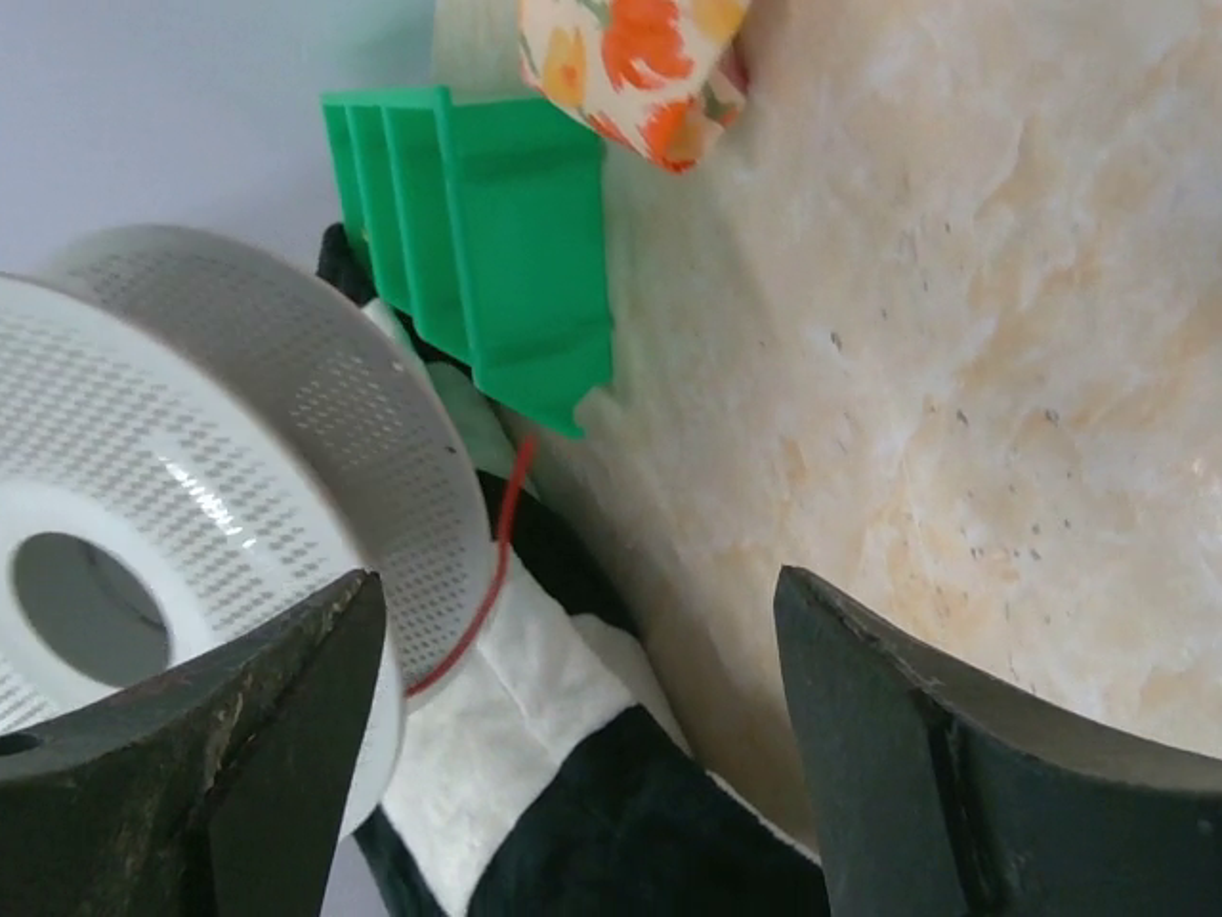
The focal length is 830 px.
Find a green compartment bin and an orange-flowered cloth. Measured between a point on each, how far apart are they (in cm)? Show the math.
Green compartment bin: at (468, 180), depth ≈ 37.3 cm
Orange-flowered cloth: at (632, 62), depth ≈ 25.7 cm
Gap in the image plane ≈ 7.0 cm
Depth gap = 37.3 − 25.7 = 11.6 cm
Straight-line distance = √(gap in the image plane² + depth gap²) = √(7.0² + 11.6²) = 13.5 cm
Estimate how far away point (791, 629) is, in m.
0.138
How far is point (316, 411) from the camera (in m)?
0.240
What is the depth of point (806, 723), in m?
0.127
